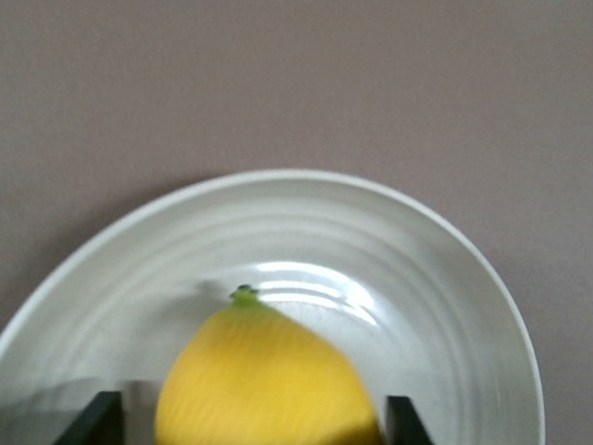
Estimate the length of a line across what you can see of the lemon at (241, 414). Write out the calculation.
True size ≈ 6.2 cm
Edges: (156, 414), (374, 414)
Size in the image = 374 - 156 = 218 px
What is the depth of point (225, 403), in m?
0.130
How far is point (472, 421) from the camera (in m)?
0.191
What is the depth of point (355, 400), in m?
0.140
